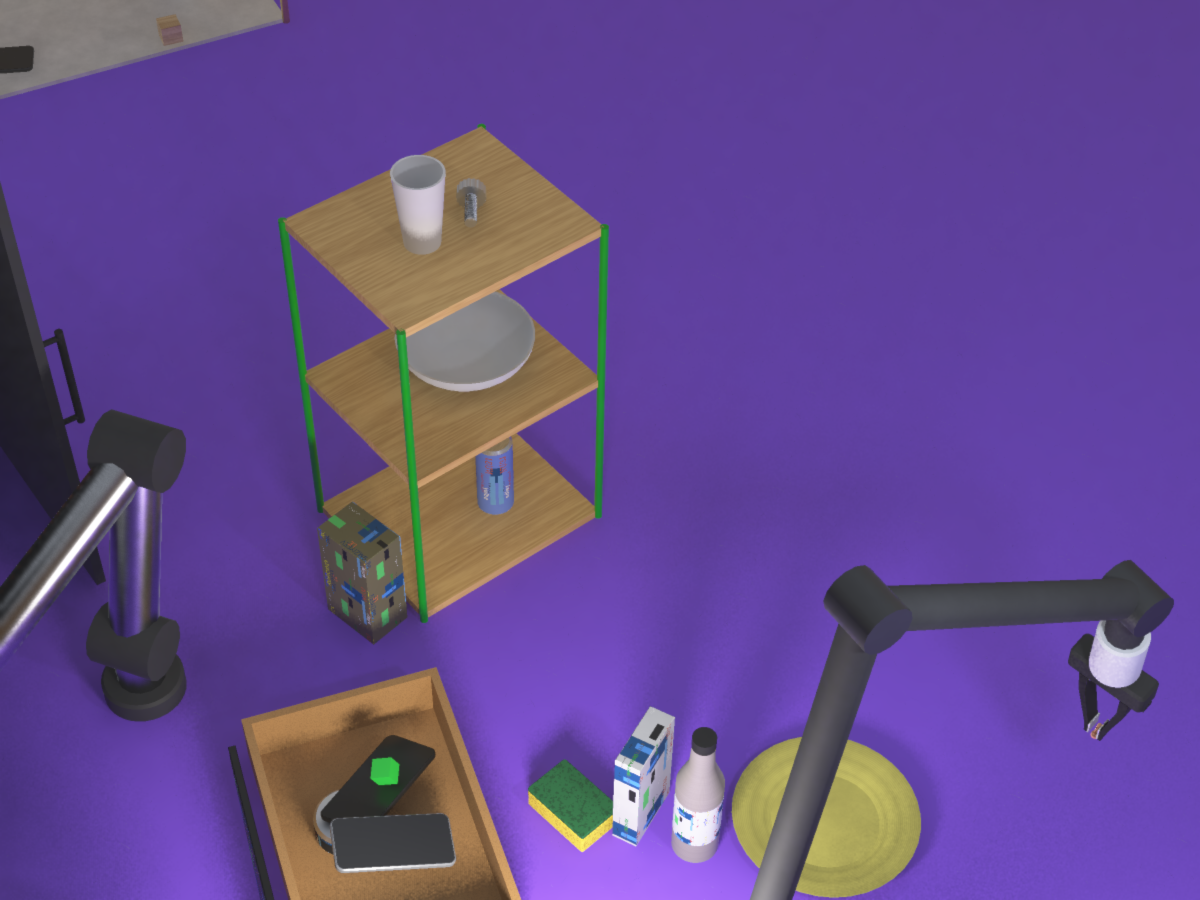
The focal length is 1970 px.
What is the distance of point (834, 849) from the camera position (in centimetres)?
248.5

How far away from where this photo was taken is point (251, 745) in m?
2.494

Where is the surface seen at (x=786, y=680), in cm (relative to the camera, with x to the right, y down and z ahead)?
(25.3, 31.3, 266.9)

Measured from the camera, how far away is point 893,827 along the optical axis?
2.502 meters

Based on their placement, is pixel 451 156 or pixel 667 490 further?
pixel 667 490

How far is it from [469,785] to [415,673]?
18.6cm

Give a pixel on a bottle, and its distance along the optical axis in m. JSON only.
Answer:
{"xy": [698, 801], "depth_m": 2.372}

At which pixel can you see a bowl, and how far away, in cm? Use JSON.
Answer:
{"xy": [473, 345], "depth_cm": 269.6}

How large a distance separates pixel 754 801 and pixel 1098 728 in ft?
1.627

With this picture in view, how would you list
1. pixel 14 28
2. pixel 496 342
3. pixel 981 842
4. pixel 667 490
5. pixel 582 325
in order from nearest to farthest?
pixel 981 842
pixel 496 342
pixel 667 490
pixel 582 325
pixel 14 28

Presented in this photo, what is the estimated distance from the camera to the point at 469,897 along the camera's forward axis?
95.73 inches

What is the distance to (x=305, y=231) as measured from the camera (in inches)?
96.49

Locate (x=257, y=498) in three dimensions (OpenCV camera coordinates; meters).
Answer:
(-0.502, 0.071, 2.880)

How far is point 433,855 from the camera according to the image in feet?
7.920

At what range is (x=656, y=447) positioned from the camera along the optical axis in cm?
296.2

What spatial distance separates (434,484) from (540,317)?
403mm

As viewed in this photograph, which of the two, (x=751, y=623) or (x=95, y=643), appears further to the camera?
(x=751, y=623)

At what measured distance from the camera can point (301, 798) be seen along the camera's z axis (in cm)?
252.6

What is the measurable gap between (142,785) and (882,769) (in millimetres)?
958
